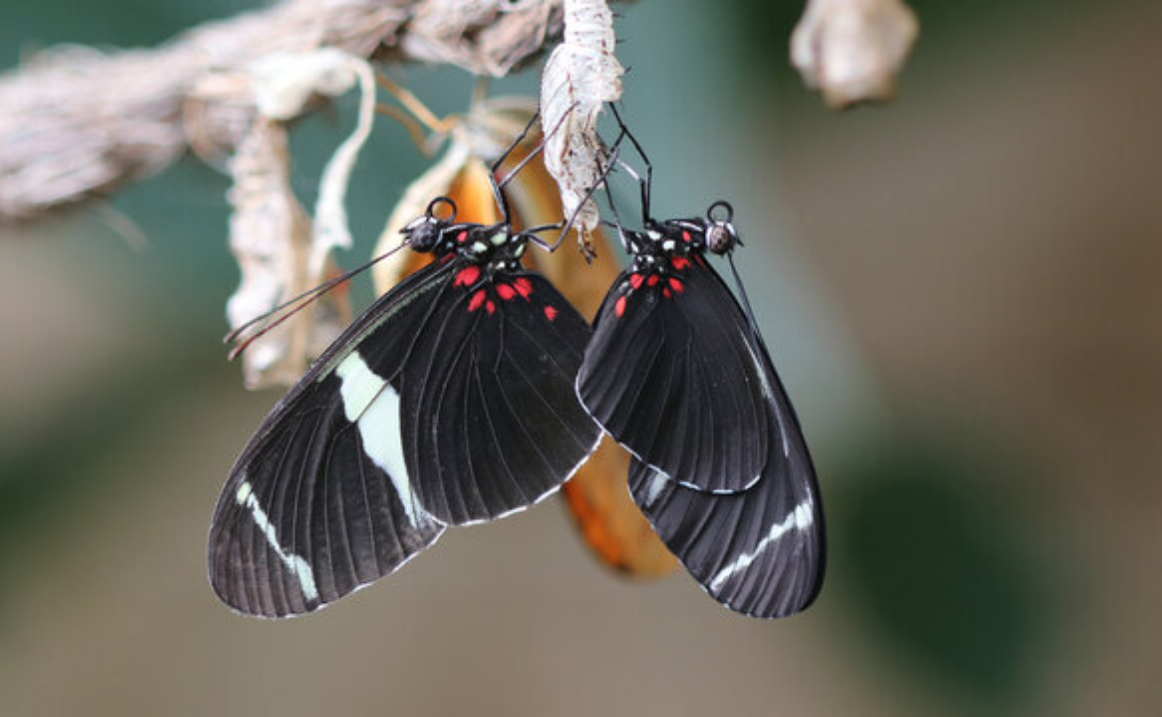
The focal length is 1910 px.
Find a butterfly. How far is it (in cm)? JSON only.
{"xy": [407, 425], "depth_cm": 19.1}
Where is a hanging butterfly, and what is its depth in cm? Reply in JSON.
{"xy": [704, 421], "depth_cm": 18.6}
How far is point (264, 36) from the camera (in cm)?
22.2
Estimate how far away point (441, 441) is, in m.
0.19
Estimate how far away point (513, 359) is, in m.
0.19
